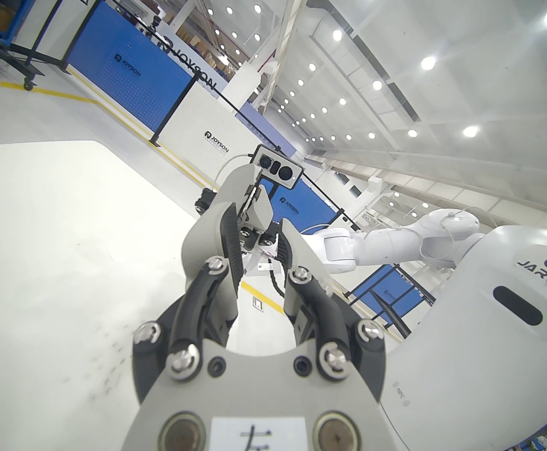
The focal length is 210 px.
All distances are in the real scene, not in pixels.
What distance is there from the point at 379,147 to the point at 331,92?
2.456 meters

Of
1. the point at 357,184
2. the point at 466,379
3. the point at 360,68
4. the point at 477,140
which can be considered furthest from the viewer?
the point at 357,184

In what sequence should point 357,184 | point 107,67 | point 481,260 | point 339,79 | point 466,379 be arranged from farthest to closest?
point 357,184
point 339,79
point 107,67
point 481,260
point 466,379

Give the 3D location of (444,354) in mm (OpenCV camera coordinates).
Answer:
(295, 212, 314)

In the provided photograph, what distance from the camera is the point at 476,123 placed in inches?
155.65

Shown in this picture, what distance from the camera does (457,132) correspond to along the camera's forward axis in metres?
4.489

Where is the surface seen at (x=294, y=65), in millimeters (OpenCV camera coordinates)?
(915, -5171, 6411)

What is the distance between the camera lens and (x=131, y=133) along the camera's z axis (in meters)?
2.585

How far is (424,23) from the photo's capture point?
3.185m

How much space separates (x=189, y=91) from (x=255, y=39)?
17.398 ft

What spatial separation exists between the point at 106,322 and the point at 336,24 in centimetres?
661.6

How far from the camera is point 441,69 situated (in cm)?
364.5

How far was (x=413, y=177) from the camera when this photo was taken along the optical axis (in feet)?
21.483

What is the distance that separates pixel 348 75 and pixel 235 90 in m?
3.169

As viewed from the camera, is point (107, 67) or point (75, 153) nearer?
point (75, 153)

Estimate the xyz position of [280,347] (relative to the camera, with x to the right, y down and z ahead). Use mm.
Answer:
(124, 1020, 1691)

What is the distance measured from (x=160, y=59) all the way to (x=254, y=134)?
4.957 ft

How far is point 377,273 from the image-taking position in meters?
4.061

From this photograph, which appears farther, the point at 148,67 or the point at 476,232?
the point at 148,67

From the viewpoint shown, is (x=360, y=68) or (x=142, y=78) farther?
(x=360, y=68)

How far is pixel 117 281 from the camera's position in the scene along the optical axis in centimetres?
33.5

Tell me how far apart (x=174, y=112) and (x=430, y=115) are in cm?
569.1

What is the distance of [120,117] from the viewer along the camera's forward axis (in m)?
2.671
